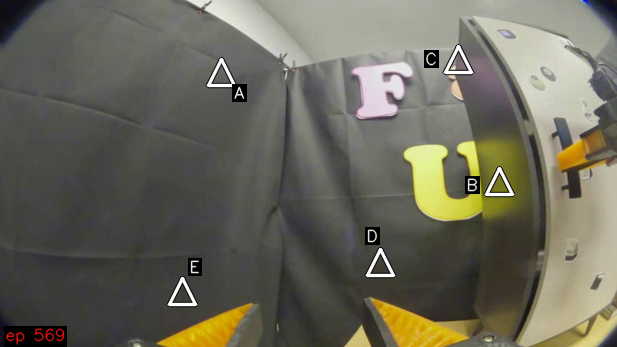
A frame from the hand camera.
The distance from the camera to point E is fifty-four centimetres.
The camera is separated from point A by eighty-four centimetres.
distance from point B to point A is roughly one hundred three centimetres
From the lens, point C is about fifty-seven centimetres away.
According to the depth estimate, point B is forty-three centimetres from the camera.
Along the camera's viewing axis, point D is eighty-two centimetres out.
